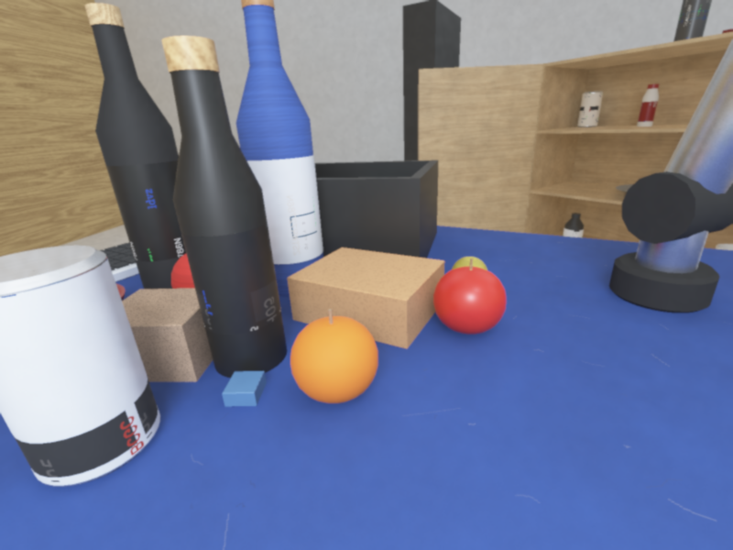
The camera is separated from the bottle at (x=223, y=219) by 241 mm.
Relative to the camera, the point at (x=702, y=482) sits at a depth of 189 mm.
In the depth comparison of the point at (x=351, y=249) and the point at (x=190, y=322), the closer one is the point at (x=190, y=322).
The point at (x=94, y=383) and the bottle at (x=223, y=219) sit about 115 mm from each other.
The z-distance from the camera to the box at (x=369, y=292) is 310 mm.
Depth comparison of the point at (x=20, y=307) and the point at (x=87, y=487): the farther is the point at (x=87, y=487).
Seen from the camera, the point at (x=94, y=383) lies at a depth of 192 mm.
